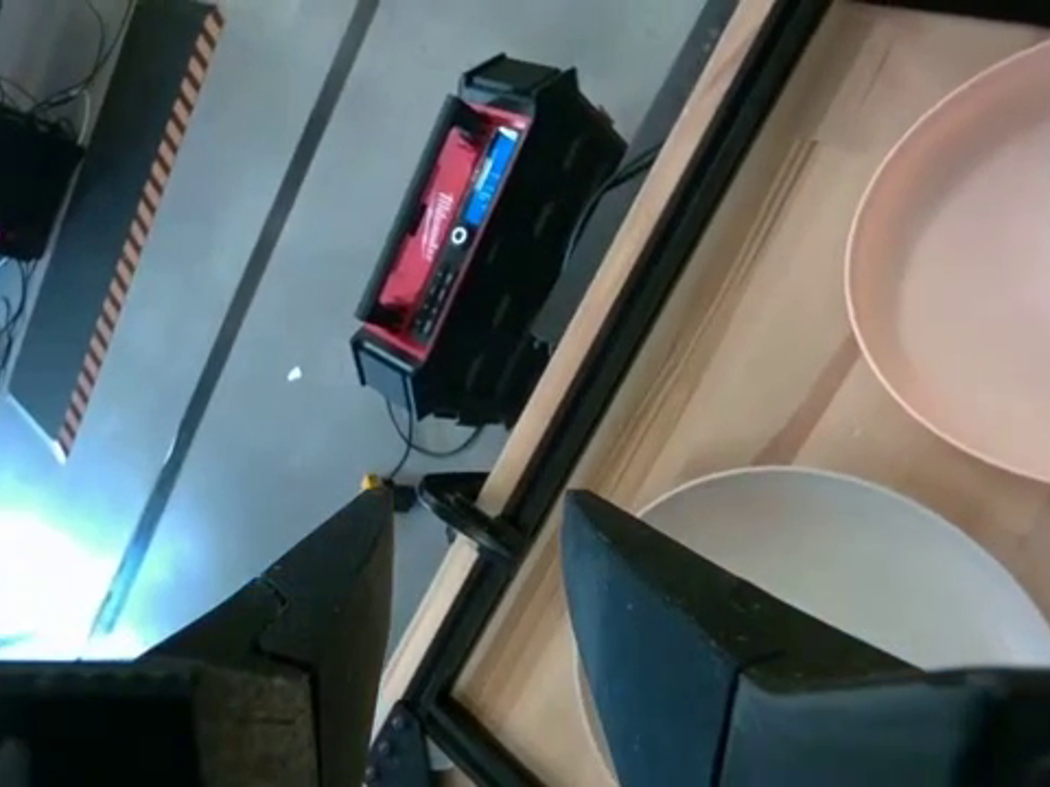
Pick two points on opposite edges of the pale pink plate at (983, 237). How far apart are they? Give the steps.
True size ≈ 16.5 cm
Edge pixels: (982, 73), (982, 457)
Size in pixels = 457 - 73 = 384 px
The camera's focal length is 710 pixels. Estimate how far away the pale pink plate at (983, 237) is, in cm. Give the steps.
Distance = focal length × true size / size in pixels = 710 × 16.5 / 384 = 30.5 cm
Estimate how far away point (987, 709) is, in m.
0.037
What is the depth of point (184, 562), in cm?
196.2
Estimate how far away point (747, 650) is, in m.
0.061
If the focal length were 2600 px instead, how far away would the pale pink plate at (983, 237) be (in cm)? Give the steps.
Distance = focal length × true size / size in pixels = 2600 × 16.5 / 384 = 111.7 cm
